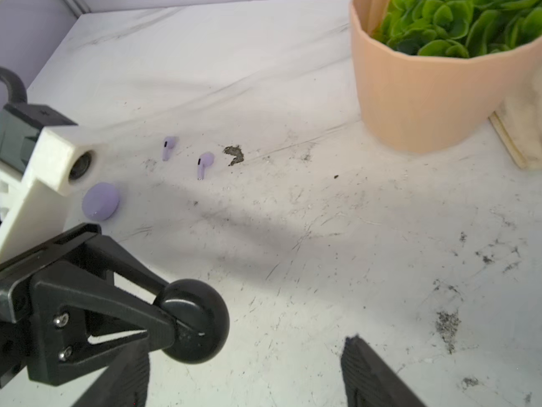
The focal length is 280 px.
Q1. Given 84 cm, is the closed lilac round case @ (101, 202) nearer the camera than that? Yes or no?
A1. yes

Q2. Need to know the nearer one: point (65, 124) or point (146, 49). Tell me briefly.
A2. Pretty sure it's point (65, 124).

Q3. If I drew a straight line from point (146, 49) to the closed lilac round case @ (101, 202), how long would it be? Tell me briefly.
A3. ~29.1 cm

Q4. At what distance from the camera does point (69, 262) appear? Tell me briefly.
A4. The depth is 16.6 cm.

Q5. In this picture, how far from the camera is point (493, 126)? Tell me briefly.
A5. Looks like 28.7 cm.

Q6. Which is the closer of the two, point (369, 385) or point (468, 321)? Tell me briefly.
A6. Point (369, 385) sits closer.

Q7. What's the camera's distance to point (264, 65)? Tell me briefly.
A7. Maybe 39.2 cm.

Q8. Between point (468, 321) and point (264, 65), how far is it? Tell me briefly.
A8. That's roughly 34.8 cm.

